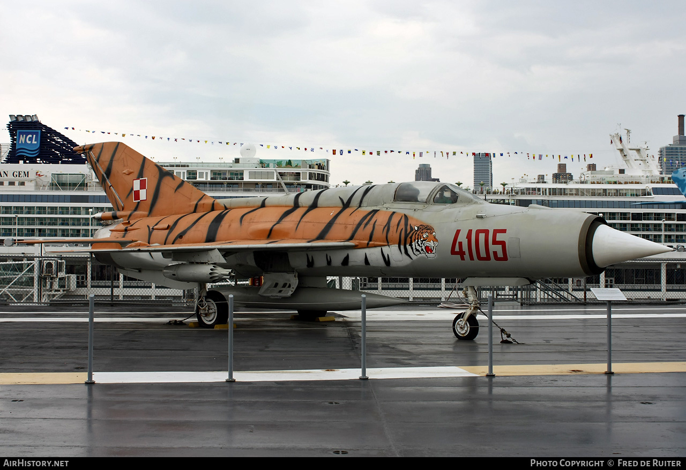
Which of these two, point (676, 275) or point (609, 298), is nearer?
point (609, 298)

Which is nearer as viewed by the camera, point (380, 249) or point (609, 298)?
point (609, 298)

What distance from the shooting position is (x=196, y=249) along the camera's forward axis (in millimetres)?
13055

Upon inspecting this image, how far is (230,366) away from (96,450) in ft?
9.26

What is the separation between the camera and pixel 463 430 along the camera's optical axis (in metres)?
5.25

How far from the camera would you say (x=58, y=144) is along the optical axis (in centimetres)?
7188

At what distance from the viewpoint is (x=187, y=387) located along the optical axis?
23.2ft

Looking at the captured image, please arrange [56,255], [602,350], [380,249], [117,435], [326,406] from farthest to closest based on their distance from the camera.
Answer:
[56,255] > [380,249] > [602,350] > [326,406] > [117,435]

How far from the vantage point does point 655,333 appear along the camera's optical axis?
12.9 metres

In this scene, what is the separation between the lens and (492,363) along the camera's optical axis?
8.45 meters

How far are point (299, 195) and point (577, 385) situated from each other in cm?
880

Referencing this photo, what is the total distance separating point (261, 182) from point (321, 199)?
51.1 metres

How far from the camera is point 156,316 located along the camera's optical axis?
16.3 metres

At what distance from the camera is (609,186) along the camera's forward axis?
67938mm

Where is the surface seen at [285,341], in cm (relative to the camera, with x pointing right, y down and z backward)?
(-114, 214, -1123)

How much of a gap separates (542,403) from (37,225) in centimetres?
6317

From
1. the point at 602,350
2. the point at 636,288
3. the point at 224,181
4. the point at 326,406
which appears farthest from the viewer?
the point at 224,181

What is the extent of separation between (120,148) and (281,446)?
14135 mm

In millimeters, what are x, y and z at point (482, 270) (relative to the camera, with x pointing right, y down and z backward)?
(2748, 707, -11039)

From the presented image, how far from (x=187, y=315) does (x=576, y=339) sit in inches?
429

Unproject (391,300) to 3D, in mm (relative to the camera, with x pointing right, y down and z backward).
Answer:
(1032, 1403, -11938)

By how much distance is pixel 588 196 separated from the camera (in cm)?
6719

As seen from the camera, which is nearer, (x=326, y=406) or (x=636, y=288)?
(x=326, y=406)
